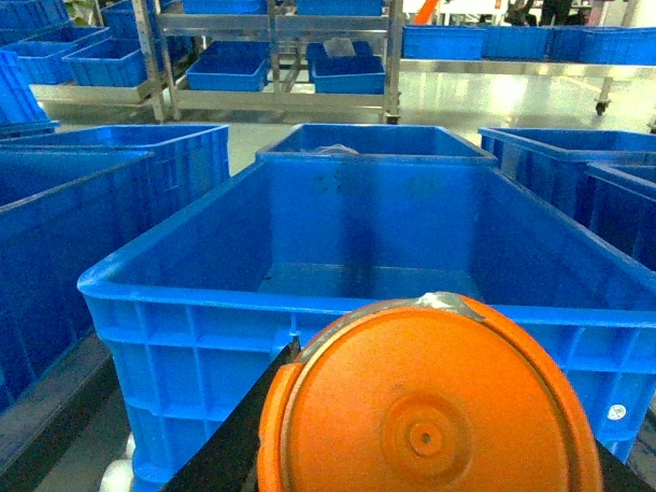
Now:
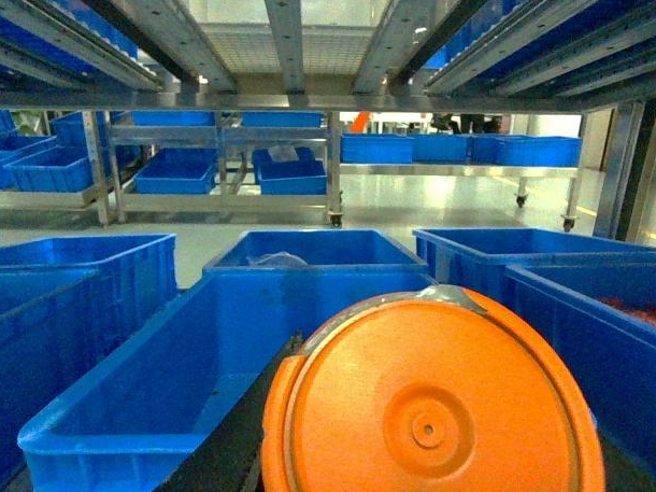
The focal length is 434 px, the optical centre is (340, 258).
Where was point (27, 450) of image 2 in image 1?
[86, 293]
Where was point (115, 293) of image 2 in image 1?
[171, 178]
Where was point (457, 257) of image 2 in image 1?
[528, 156]
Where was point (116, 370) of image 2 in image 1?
[171, 234]
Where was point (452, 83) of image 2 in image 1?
out of view
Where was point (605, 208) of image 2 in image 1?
out of view
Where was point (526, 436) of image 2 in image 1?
on the gripper
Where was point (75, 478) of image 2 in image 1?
[134, 325]
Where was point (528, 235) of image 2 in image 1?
[612, 137]
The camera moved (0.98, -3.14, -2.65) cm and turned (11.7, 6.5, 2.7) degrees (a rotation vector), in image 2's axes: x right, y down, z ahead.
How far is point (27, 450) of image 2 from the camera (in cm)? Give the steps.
Same point in image 1: (86, 293)
Lens distortion: small
With the camera's turn undone = (86, 293) rotated by (-11.7, -6.5, -2.7) degrees = (6, 407)
Parallax in y = 407 - 450 = -43 px
Pixels from centre = 407 - 258 = 149 px
Depth = (focal length * move down - pixels from centre * move ahead) / parallax = (434 * (-3.14) - 149 * (-2.65)) / (-43) = (-1362.76 - (-394.85)) / (-43) = -967.91 / (-43) = 22.5 cm
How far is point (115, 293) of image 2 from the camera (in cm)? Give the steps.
Same point in image 1: (171, 178)
Lens distortion: small
With the camera's turn undone = (171, 178) rotated by (-11.7, -6.5, -2.7) degrees = (113, 275)
Parallax in y = 275 - 293 = -18 px
Pixels from centre = 275 - 258 = 17 px
Depth = (focal length * move down - pixels from centre * move ahead) / parallax = (434 * (-3.14) - 17 * (-2.65)) / (-18) = (-1362.76 - (-45.05)) / (-18) = -1317.71 / (-18) = 73.2 cm
